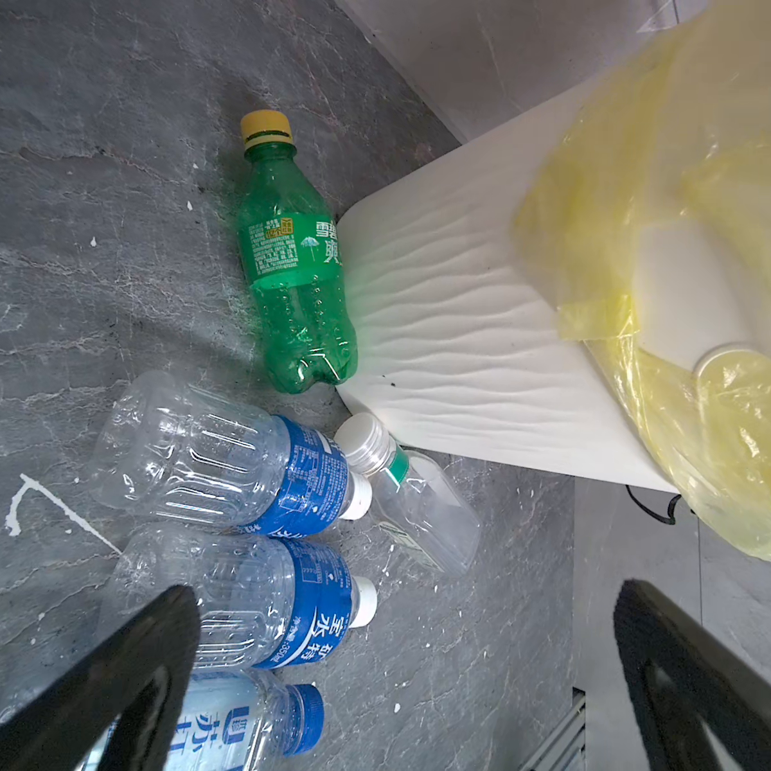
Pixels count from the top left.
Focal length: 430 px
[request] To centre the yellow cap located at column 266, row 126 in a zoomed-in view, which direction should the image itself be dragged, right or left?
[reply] right
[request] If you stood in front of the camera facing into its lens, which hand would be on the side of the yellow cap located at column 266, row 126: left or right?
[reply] right
